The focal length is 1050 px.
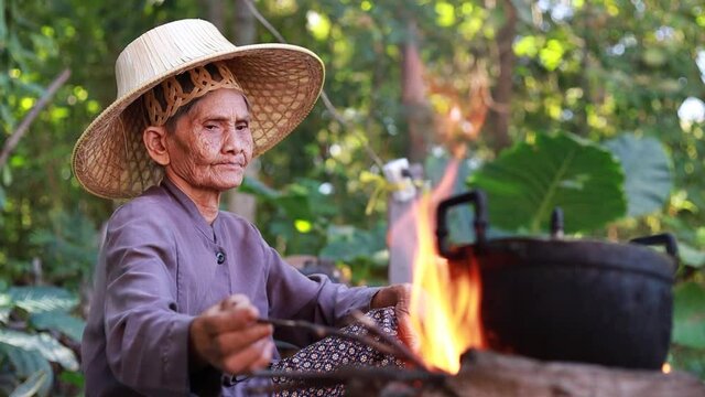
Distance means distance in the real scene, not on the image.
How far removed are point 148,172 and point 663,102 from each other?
29.0 feet

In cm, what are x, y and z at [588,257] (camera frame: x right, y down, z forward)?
(43, 11, 193)

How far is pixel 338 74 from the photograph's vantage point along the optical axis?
35.2ft

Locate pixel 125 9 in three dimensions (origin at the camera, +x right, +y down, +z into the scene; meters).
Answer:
(-1.71, -1.42, 7.95)

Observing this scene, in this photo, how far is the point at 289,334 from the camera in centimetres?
298

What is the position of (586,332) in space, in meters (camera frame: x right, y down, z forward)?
(0.43, 0.25, 1.95)

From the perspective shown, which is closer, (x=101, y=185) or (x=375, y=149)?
(x=101, y=185)

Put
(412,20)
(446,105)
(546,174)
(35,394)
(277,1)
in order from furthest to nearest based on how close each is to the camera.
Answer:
(446,105)
(277,1)
(412,20)
(546,174)
(35,394)

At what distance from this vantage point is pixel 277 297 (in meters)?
3.05

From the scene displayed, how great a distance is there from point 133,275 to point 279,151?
8085mm

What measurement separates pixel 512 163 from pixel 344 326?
3.73 m

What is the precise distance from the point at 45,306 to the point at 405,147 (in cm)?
635

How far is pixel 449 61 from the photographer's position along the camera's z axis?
1213 cm

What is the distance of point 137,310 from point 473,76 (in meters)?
10.2

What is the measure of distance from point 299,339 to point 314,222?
419cm

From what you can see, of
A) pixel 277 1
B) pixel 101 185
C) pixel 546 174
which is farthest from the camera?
pixel 277 1

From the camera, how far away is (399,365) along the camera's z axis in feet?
8.40

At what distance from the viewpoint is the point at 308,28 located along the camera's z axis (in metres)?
9.82

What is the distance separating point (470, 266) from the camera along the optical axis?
209 cm

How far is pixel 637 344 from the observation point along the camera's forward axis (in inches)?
77.7

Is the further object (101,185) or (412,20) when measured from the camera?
(412,20)

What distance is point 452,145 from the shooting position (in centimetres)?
1180

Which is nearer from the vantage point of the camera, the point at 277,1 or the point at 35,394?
the point at 35,394
